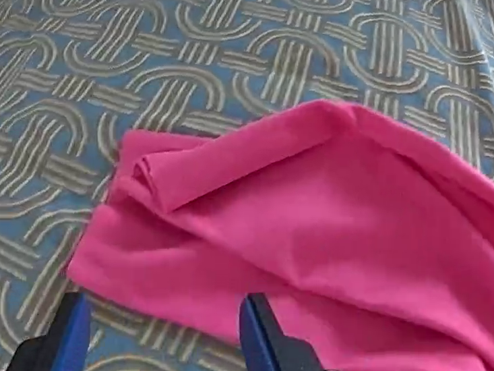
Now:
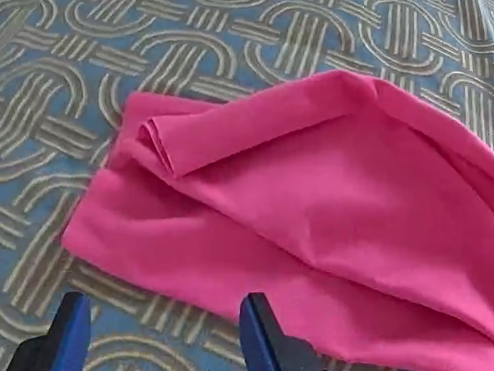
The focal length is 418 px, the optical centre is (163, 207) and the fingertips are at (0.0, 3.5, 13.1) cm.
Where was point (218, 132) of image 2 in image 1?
[208, 166]
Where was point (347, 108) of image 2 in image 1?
[328, 136]
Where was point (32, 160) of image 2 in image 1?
[38, 198]
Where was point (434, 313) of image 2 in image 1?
[416, 327]
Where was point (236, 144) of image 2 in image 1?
[225, 176]
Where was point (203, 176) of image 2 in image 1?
[193, 209]
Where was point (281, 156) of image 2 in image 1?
[267, 185]
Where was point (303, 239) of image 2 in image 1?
[288, 263]
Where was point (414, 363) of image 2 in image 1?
out of view
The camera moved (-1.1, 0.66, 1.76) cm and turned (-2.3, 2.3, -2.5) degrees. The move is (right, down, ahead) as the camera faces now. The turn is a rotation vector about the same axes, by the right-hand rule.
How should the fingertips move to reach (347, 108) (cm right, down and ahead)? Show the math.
Match in image 1: (328, 136)
Lens distortion: too large to triangulate
Depth ≈ 18.0 cm
Right of the camera ≈ 8.7 cm
Down from the camera ≈ -4.7 cm
Offset = (right, down, depth) − fingertips = (8.7, -4.7, 18.0) − (0.0, 3.5, 13.1) = (8.7, -8.2, 4.9) cm
Between the fingers? no
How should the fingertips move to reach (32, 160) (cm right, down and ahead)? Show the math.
Match in image 1: (38, 198)
Lens distortion: too large to triangulate
Depth ≈ 20.4 cm
Right of the camera ≈ -6.7 cm
Down from the camera ≈ -2.4 cm
Offset = (right, down, depth) − fingertips = (-6.7, -2.4, 20.4) − (0.0, 3.5, 13.1) = (-6.7, -5.9, 7.3) cm
Between the fingers? no
